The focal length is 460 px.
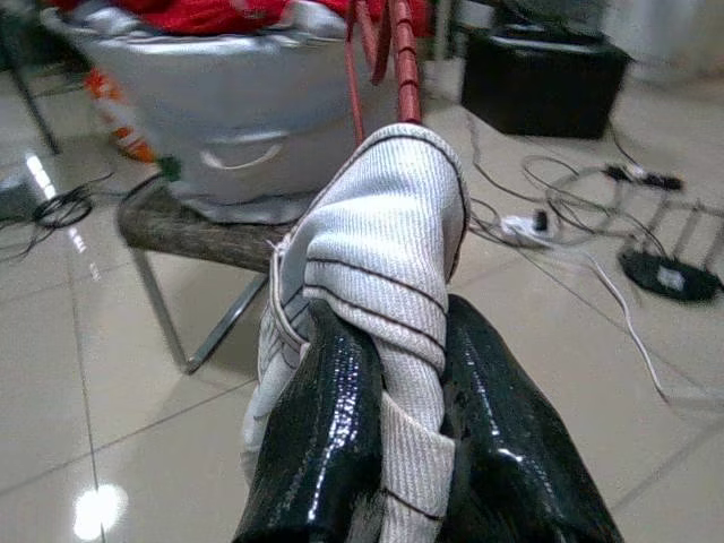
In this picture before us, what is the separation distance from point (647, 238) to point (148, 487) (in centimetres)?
133.6

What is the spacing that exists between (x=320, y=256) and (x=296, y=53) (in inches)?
18.89

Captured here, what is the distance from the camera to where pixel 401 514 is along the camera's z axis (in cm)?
6.1

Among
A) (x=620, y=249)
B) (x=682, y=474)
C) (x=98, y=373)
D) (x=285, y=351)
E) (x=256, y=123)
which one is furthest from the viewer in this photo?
(x=620, y=249)

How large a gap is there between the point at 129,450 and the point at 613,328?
1055 mm

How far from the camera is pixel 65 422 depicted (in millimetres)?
924

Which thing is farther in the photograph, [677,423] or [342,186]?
[677,423]

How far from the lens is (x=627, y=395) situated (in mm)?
926

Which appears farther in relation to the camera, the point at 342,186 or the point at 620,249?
the point at 620,249

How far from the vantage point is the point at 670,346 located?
1.006 meters

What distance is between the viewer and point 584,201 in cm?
139.2

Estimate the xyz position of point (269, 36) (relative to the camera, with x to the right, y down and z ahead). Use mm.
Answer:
(-99, -248, 496)

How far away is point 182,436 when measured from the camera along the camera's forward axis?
89.2cm

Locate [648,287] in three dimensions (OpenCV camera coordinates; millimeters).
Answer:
(703, 52, 1120)

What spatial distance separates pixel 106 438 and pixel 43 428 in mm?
140

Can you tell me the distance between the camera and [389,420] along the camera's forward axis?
6.5 cm

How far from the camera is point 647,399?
0.919 metres

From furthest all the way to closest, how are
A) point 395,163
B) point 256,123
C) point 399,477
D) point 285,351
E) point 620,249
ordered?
point 620,249
point 256,123
point 285,351
point 395,163
point 399,477

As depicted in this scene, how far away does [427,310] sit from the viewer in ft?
0.230

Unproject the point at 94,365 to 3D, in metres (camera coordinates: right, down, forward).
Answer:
(-0.594, 0.222, 1.024)

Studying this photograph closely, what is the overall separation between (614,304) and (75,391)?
1234 millimetres

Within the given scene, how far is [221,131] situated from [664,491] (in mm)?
927

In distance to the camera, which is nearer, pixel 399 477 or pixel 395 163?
pixel 399 477
